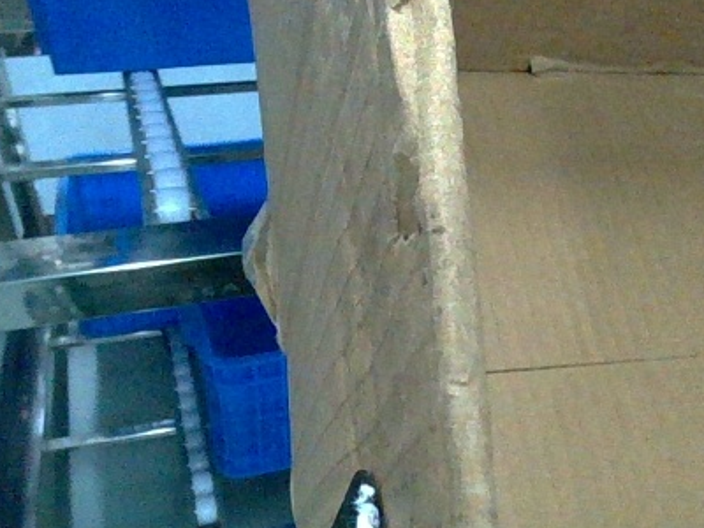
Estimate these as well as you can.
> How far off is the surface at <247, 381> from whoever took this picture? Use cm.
70.1 cm
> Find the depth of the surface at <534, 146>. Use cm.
33.5 cm
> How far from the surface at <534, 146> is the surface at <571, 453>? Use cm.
14.3 cm
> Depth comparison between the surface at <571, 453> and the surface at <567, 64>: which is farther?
the surface at <567, 64>
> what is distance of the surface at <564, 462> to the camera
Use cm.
26.2 cm
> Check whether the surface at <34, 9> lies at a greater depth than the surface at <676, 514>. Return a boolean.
true
